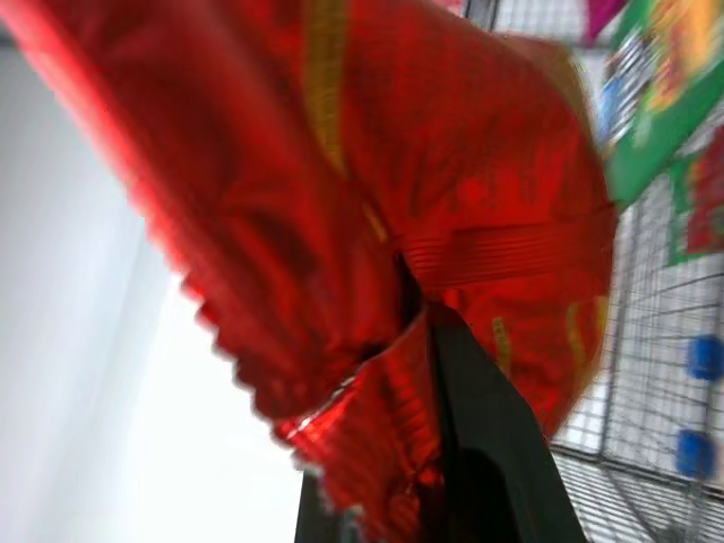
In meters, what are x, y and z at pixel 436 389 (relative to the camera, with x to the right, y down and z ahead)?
(0.011, 0.017, 0.067)

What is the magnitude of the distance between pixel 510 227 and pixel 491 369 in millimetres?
47

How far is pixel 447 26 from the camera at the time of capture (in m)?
0.088

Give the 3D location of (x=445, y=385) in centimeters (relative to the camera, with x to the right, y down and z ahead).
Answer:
(1.2, 1.7, 6.7)

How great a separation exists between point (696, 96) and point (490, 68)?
0.180 metres

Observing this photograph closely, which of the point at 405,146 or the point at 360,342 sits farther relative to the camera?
the point at 405,146

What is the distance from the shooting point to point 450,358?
71mm

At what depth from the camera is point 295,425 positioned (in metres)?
0.063

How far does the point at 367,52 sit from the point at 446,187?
0.109ft

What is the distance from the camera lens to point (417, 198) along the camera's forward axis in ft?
0.311

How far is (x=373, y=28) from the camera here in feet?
0.254

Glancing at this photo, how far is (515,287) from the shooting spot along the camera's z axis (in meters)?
0.109

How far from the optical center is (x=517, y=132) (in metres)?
0.103

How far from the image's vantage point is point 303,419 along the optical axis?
0.206ft

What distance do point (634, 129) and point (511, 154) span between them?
8.80 inches

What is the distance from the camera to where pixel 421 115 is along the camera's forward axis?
0.293 ft

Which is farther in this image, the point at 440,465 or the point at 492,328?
the point at 492,328

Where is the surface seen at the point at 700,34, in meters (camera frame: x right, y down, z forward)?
(0.161, -0.114, 0.209)

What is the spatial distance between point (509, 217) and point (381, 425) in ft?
0.216
